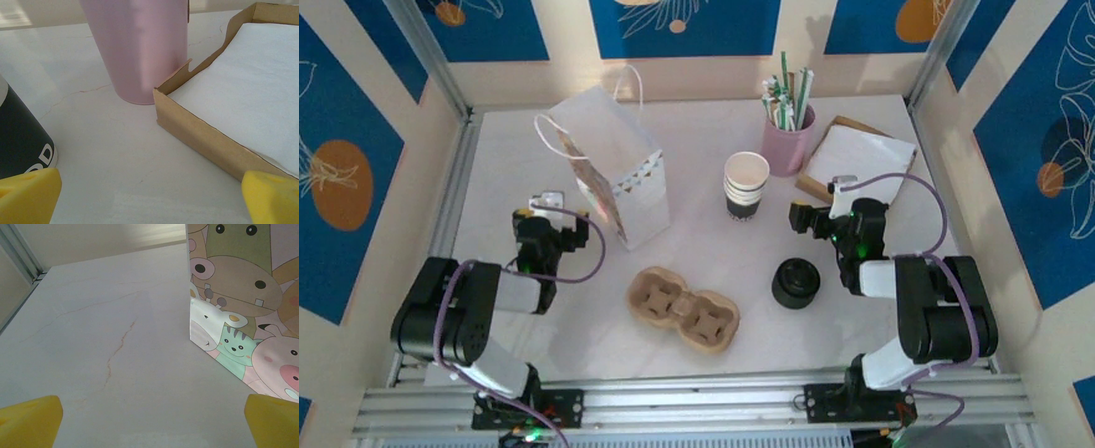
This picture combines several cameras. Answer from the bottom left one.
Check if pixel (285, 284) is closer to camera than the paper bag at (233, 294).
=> Yes
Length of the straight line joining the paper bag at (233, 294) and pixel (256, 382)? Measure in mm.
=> Around 77mm
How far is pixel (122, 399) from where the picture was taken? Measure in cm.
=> Around 17cm
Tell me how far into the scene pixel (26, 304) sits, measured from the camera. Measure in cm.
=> Around 32cm
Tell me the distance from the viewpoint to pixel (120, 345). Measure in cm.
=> Around 22cm
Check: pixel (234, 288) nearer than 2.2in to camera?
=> No
